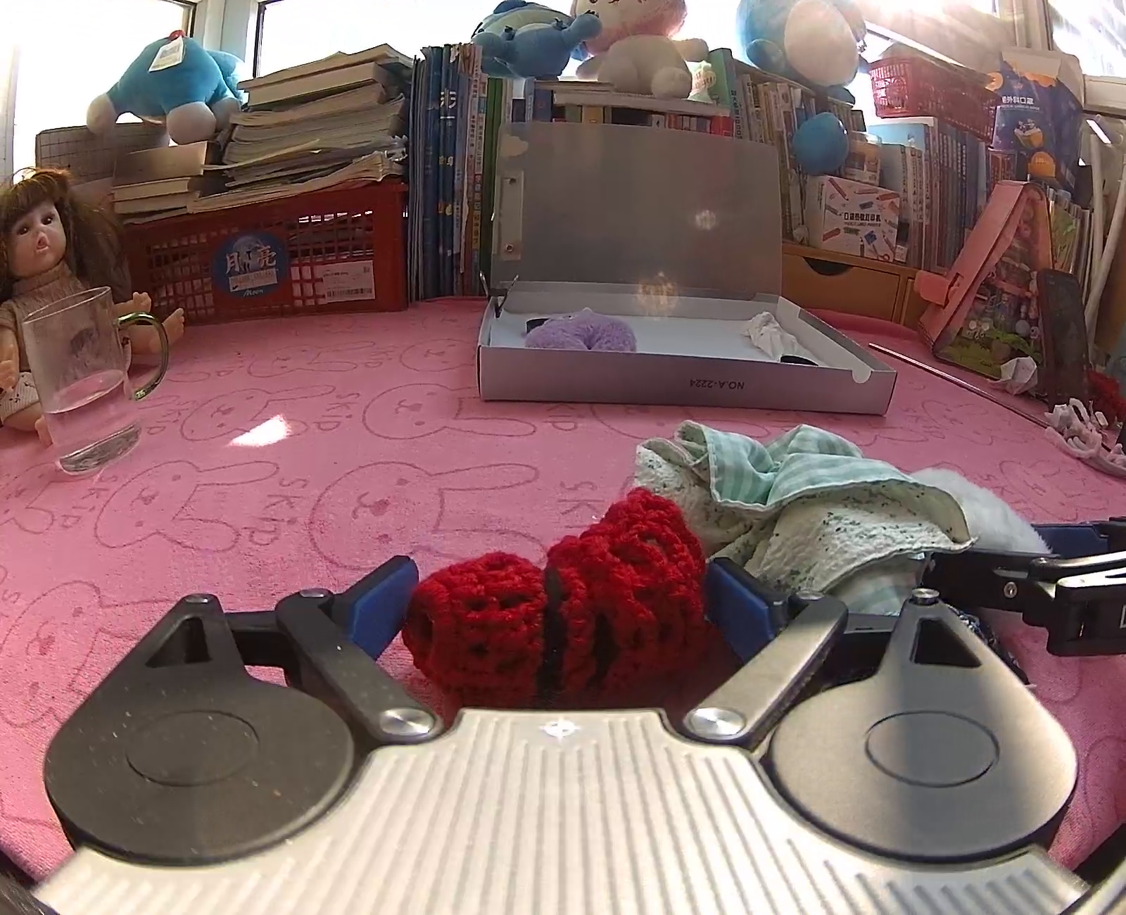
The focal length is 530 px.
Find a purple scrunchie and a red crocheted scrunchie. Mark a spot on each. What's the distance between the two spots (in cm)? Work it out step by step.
Purple scrunchie: pixel (580, 334), depth ≈ 35.8 cm
Red crocheted scrunchie: pixel (563, 604), depth ≈ 12.0 cm
Difference in the image plane ≈ 11.3 cm
Depth difference = 35.8 - 12.0 = 23.8 cm
Total distance = √(difference in the image plane² + depth difference²) = √(11.3² + 23.8²) = 26.3 cm
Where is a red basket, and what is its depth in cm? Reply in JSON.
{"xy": [275, 260], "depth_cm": 49.9}
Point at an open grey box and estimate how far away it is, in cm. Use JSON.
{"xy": [675, 383], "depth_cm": 32.2}
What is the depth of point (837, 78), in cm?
51.9
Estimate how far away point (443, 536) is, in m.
0.209
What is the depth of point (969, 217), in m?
0.557
